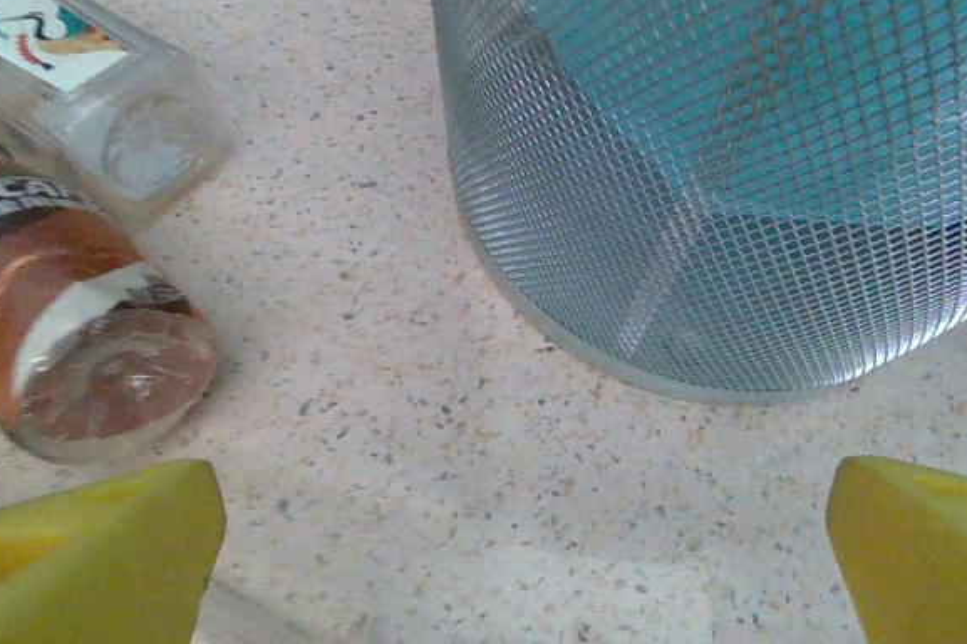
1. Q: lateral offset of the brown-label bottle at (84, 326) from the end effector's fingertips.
left 4.4in
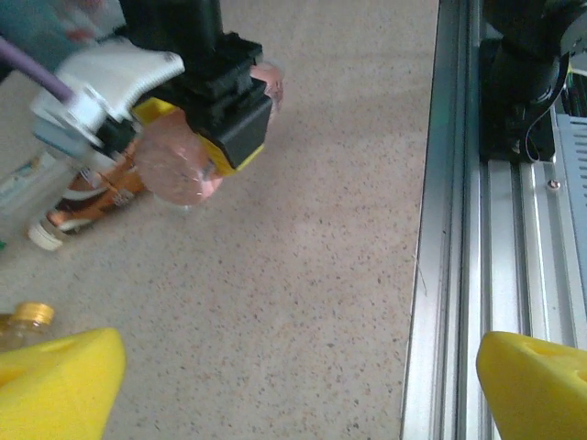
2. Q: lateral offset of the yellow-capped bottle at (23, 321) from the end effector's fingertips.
left 9.6in
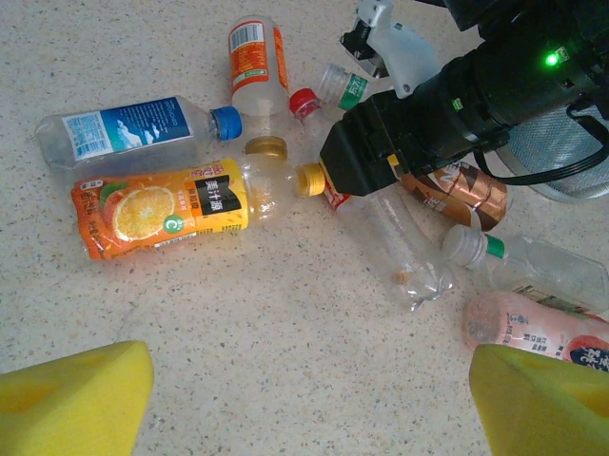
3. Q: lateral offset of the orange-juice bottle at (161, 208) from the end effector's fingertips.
left 4.4in
